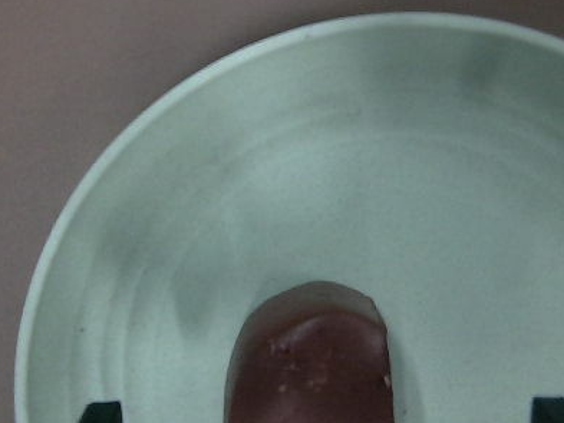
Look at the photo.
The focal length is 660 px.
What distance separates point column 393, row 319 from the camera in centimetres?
about 19.1 centimeters
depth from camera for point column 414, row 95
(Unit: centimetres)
about 17.7 centimeters
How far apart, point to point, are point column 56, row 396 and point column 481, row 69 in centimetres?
about 14.3 centimeters
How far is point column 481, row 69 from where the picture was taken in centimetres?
about 17.1 centimeters
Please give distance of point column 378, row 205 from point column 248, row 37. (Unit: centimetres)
about 6.0 centimeters
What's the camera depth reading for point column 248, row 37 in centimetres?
about 18.5 centimeters
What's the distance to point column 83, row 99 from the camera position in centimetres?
about 18.9 centimeters
